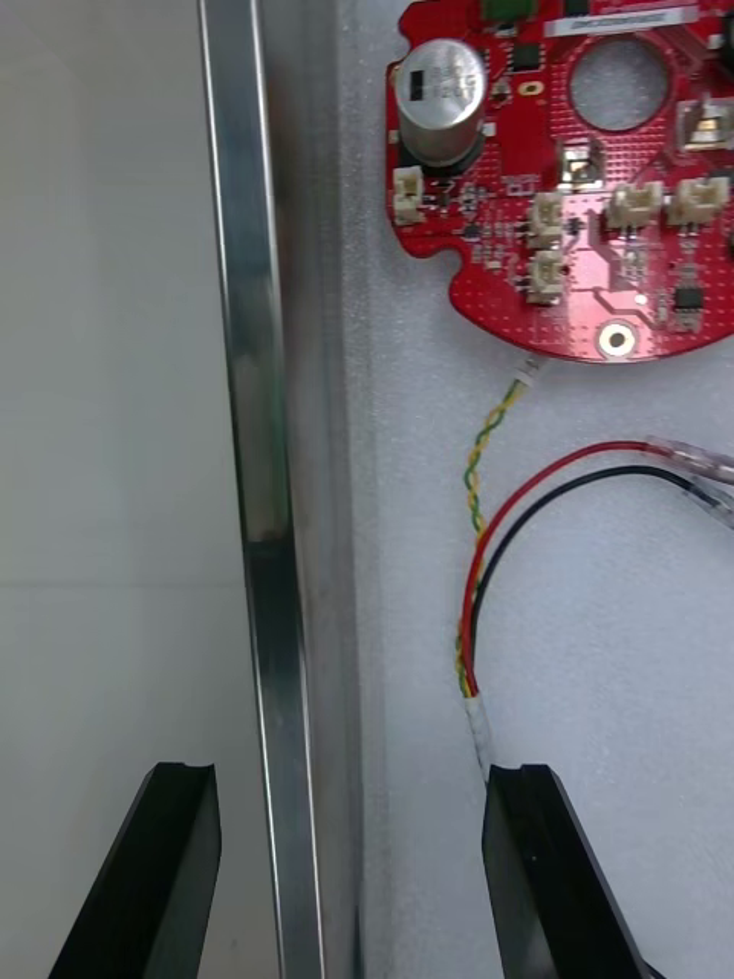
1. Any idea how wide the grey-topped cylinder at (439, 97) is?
1.5 centimetres.
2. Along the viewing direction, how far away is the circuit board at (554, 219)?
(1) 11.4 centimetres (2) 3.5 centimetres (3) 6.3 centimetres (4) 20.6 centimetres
(1)
